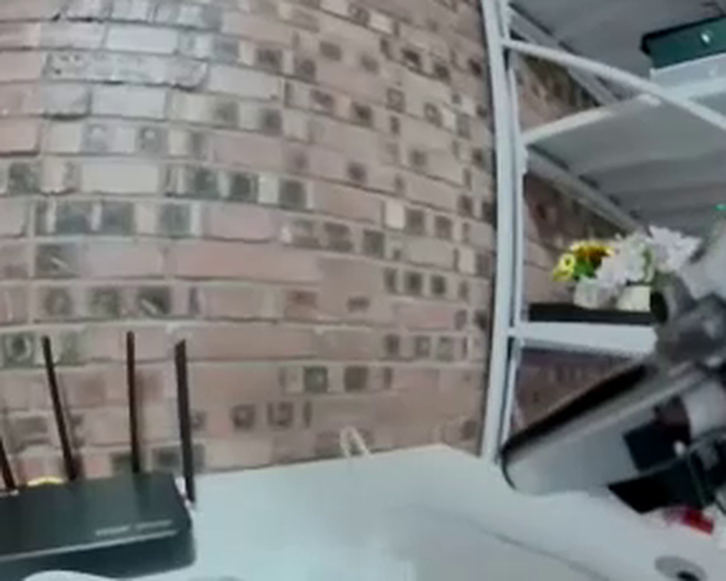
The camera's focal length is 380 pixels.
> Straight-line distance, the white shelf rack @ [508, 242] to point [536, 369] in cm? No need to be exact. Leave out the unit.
34
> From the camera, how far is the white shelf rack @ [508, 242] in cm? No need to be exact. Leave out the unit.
82
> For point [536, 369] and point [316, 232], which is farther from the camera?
point [536, 369]
